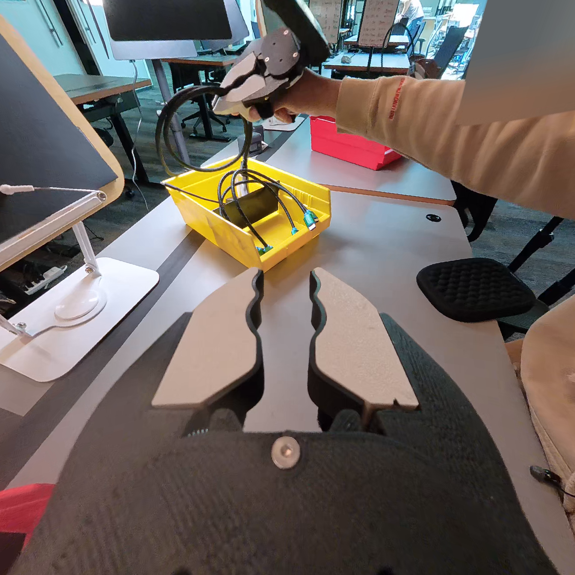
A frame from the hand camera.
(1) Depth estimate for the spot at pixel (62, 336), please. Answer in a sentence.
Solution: I'd estimate 0.369 meters.
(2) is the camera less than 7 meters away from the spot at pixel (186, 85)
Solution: yes
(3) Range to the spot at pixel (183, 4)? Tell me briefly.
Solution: Roughly 0.351 meters.
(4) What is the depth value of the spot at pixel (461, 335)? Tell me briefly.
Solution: About 0.376 meters from the camera.
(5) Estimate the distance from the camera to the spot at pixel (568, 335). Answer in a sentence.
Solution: The camera is 0.297 meters from the spot at pixel (568, 335).
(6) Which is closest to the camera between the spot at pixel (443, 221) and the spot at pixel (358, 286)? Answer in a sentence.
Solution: The spot at pixel (358, 286) is in front.
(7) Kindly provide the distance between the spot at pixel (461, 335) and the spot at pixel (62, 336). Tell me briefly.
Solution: Looks like 0.615 meters.
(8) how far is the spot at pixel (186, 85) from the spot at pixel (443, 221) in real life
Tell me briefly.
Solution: Looks like 3.658 meters.
